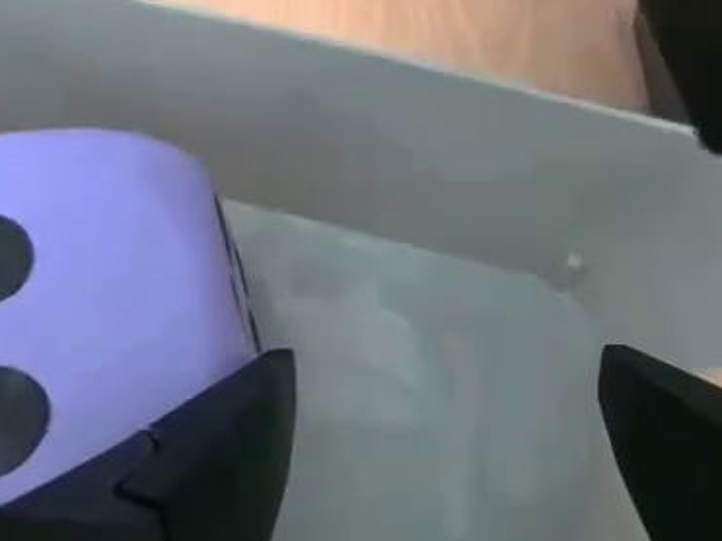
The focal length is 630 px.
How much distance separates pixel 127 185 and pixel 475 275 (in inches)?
4.43

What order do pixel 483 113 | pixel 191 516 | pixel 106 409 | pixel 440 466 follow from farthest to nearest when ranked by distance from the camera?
pixel 440 466 > pixel 483 113 > pixel 106 409 > pixel 191 516

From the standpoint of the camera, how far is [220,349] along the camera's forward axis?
0.107m

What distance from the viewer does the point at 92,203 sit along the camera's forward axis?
0.372 ft

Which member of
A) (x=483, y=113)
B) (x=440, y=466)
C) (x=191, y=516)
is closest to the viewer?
(x=191, y=516)

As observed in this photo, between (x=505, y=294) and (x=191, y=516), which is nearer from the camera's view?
(x=191, y=516)

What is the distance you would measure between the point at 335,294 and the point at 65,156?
0.093 meters

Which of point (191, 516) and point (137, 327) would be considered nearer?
point (191, 516)

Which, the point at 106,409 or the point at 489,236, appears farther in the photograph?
the point at 489,236

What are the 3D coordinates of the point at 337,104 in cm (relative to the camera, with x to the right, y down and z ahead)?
(-0.5, -3.9, 14.8)

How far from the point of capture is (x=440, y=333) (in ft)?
0.621

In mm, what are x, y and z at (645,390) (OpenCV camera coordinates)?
(41, 17, 89)

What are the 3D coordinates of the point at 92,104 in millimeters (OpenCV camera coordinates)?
(-68, -43, 162)

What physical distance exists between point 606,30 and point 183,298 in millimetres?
192

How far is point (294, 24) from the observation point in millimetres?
225

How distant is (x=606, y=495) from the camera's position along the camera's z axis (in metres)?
0.171

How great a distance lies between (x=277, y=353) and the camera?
0.104 metres

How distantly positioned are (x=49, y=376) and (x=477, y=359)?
0.393ft

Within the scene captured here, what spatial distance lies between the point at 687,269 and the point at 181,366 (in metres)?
0.113

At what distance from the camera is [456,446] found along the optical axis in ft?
0.585

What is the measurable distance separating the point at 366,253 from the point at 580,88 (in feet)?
0.324

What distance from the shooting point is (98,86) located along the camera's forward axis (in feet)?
0.514

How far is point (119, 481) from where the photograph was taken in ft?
0.208
